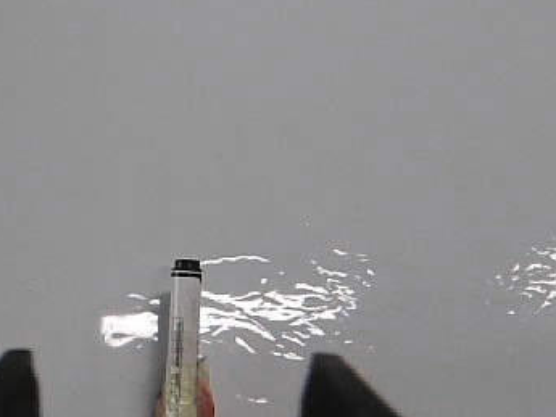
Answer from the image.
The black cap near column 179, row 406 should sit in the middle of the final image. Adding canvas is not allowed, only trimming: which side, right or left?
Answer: right
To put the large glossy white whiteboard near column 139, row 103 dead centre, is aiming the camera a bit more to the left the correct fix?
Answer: yes
